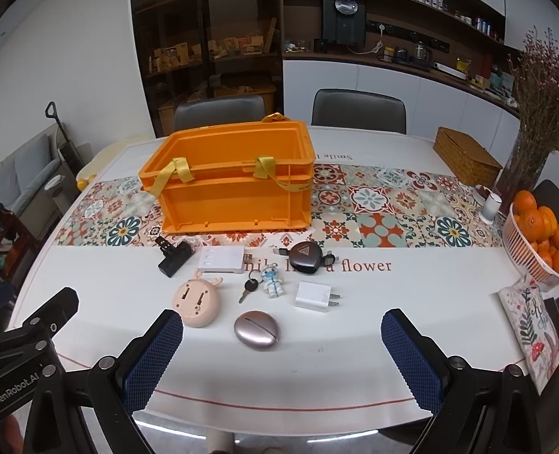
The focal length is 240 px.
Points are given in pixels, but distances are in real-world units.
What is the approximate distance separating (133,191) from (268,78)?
4.591 feet

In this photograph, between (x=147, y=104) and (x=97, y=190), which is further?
(x=147, y=104)

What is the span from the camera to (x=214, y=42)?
3.908ft

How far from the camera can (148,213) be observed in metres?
0.51

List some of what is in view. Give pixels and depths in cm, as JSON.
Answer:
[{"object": "patterned runner", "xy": [376, 212], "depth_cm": 47.6}, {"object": "clip", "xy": [173, 257], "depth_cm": 37.8}, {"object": "white box", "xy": [222, 260], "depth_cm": 38.1}, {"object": "charger", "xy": [315, 296], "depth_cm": 32.2}, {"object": "silver pebble", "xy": [257, 331], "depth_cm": 28.5}, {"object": "pink disc", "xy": [196, 300], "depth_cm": 30.8}]

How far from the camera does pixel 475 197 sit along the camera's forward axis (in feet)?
1.69

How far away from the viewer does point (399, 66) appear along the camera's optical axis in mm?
1002

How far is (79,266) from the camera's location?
0.39 metres

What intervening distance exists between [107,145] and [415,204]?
90.26 inches

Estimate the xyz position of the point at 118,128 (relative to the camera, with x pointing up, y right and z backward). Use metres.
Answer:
(0.855, -1.343, -1.576)

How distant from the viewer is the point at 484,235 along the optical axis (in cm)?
42.1

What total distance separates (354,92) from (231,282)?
833 mm

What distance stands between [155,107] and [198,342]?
5.011ft

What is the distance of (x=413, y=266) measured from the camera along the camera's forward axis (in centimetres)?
37.6

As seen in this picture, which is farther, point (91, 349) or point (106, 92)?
point (106, 92)

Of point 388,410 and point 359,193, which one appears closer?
point 388,410

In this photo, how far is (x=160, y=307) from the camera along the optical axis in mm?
336

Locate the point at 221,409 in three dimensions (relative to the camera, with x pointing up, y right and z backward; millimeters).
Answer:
(-223, -73, -228)
